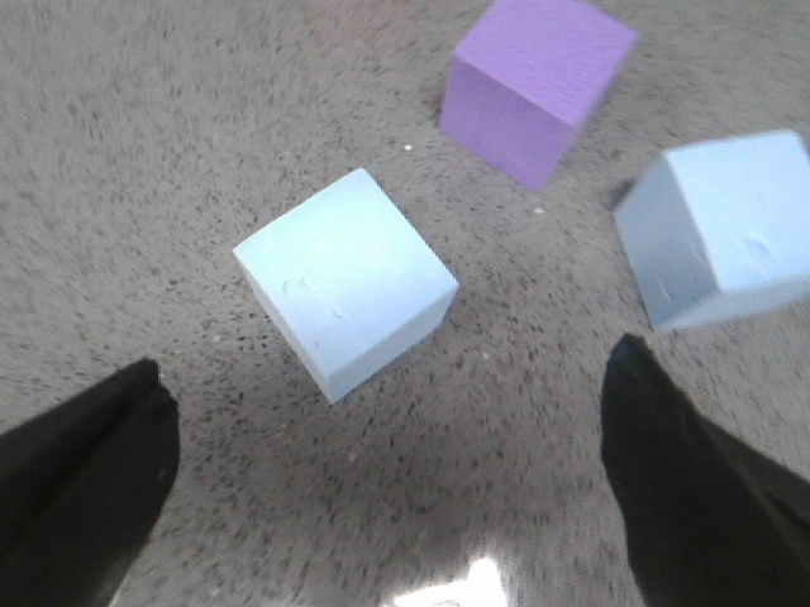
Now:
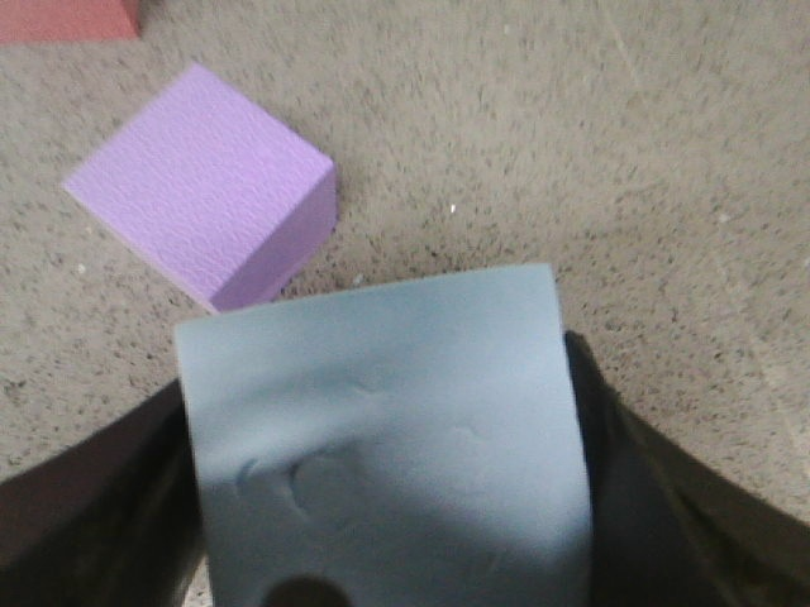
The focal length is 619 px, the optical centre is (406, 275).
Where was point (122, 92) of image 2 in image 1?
[416, 23]
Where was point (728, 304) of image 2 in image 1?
out of view
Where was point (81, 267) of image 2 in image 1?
[409, 146]
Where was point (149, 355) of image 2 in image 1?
[471, 208]
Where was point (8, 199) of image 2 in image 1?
[346, 98]
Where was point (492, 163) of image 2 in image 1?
[708, 70]
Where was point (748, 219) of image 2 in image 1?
out of view
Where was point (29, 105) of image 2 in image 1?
[349, 32]
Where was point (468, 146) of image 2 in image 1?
[687, 57]
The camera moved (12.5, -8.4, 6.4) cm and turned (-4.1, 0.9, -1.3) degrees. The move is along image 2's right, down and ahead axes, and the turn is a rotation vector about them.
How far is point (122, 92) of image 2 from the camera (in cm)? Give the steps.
Same point in image 1: (416, 23)
Lens distortion: small
Without the rotation = (416, 23) rotated by (4.1, -0.9, 1.3) degrees = (413, -30)
Disparity in x = 413 − 122 = 291 px
Pixels from centre = 413 − 406 = 7 px
Depth = (focal length × move right − pixels from centre × move ahead) ÷ disparity = (619 × 12.5 − 7 × 6.4) ÷ 291 = (7737.5 − 44.8) ÷ 291 = 7692.7 ÷ 291 = 26.4 cm
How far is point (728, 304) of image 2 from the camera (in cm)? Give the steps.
Same point in image 1: out of view, so can't triangulate
Depth ≈ 26.5 cm
